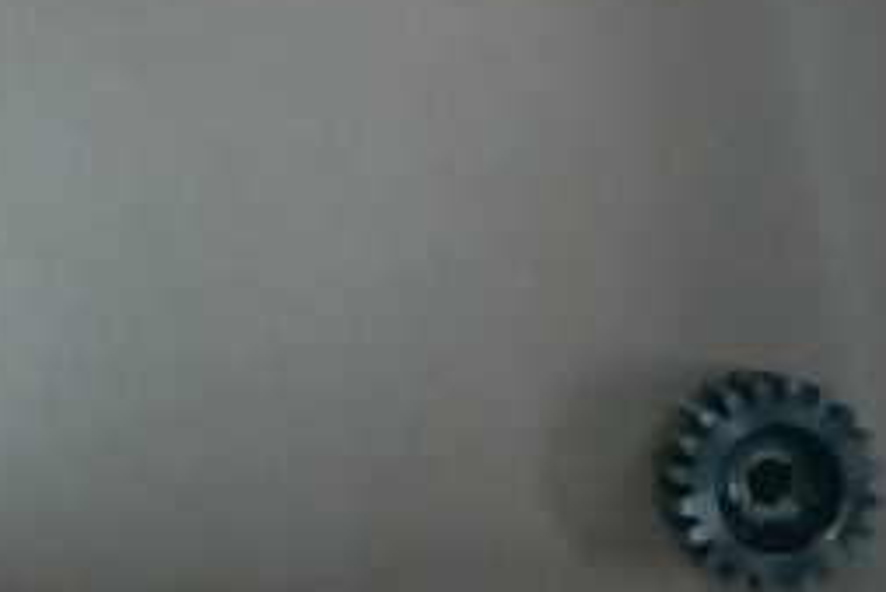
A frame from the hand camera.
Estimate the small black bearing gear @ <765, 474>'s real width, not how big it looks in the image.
Probably around 23mm.
